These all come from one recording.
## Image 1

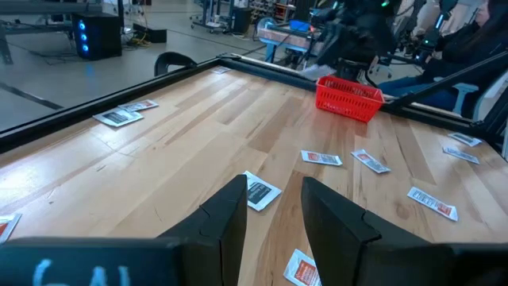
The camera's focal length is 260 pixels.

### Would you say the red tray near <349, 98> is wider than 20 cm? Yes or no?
no

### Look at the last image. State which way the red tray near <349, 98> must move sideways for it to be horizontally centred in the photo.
left

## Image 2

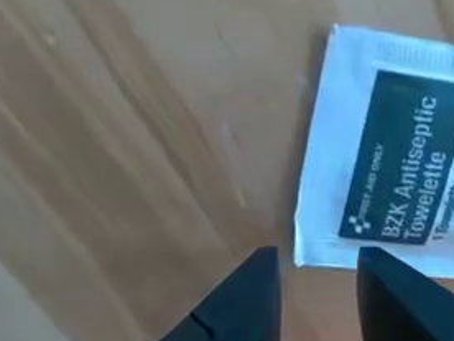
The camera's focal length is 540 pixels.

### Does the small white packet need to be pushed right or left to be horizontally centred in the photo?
left

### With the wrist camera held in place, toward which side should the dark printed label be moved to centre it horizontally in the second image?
left

